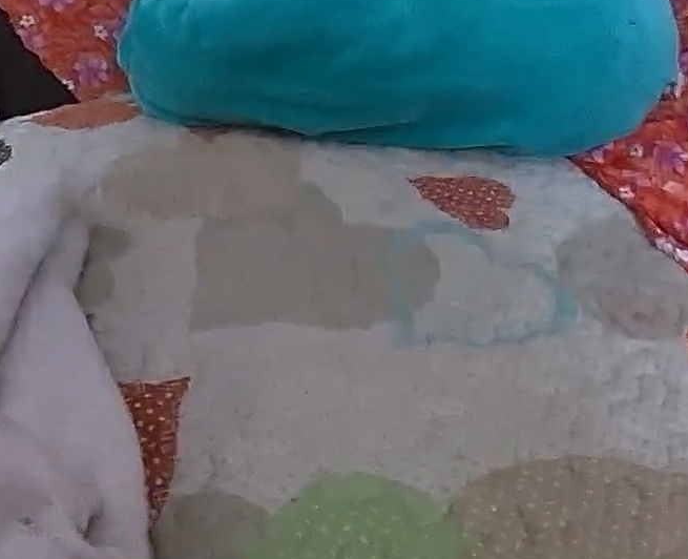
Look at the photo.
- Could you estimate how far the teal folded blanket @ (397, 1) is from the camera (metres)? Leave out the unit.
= 0.35
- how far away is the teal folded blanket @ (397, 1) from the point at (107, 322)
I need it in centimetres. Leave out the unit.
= 24
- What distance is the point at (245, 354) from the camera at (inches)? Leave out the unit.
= 9
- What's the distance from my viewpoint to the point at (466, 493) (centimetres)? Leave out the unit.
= 18
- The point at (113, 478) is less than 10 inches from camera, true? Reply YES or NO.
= YES
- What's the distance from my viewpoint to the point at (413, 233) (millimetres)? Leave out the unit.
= 315
